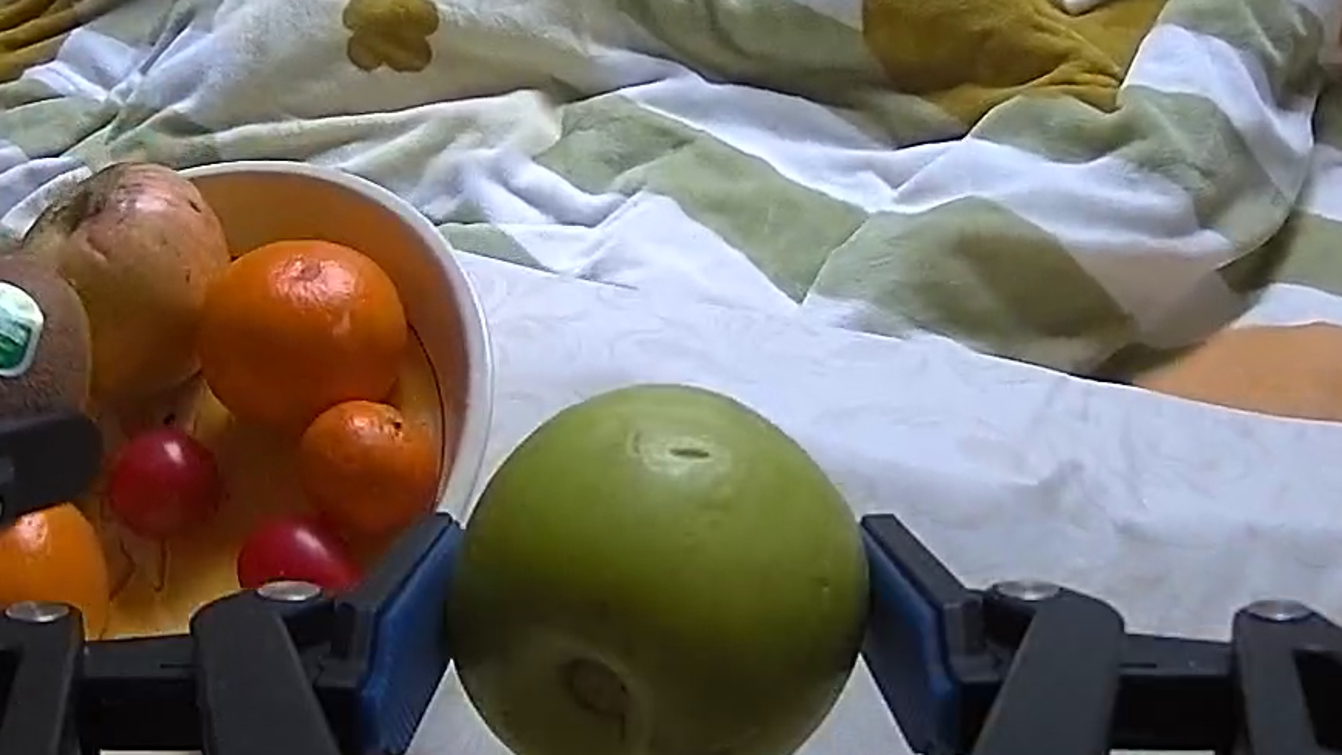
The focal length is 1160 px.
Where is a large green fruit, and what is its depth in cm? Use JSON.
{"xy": [654, 614], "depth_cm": 10.4}
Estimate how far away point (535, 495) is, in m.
0.112
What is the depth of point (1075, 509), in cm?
27.6
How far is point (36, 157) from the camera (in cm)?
72.6
